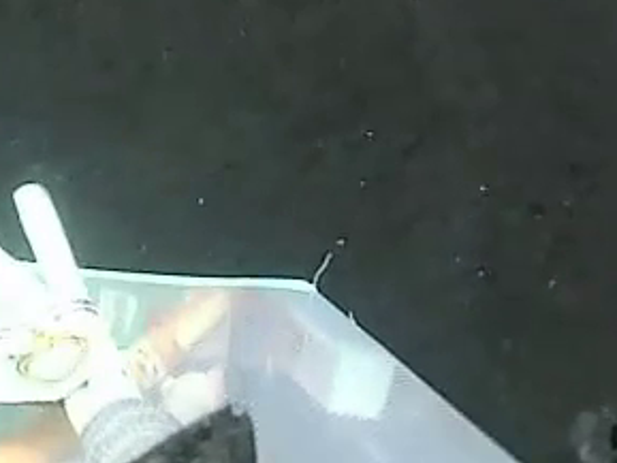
The depth of point column 575, row 336 is 0.339 m.
Measured in 3D, the distance from point column 229, row 205 to point column 511, row 109 is 0.106 m.
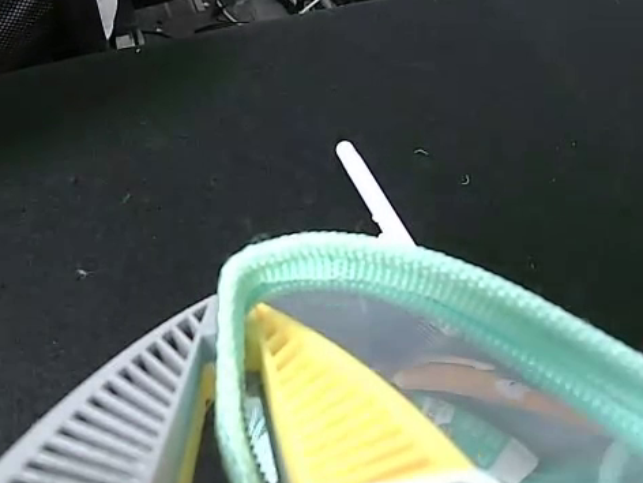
The depth of point column 318, row 179 is 0.339 m.
Measured in 3D, the distance from point column 318, row 179 to point column 275, row 38 is 0.109 m.
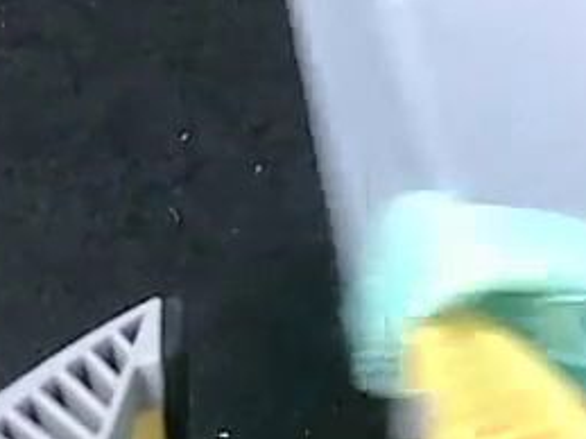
The depth of point column 30, row 231 is 0.201 m.
Measured in 3D, the distance from point column 250, row 345 to point column 30, row 231 is 0.049 m.
